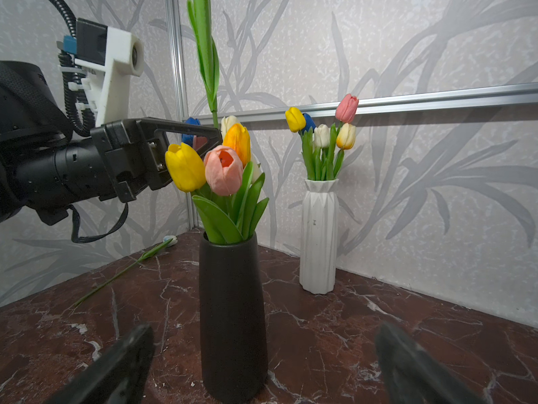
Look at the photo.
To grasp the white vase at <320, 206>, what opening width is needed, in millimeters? about 75 millimeters
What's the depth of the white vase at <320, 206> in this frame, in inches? about 18.4 inches
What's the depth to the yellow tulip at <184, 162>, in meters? about 0.210 meters
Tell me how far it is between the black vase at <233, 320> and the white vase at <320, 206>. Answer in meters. about 0.277 meters
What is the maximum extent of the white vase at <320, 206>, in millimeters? about 240 millimeters
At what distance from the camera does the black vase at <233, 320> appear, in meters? about 0.277 meters
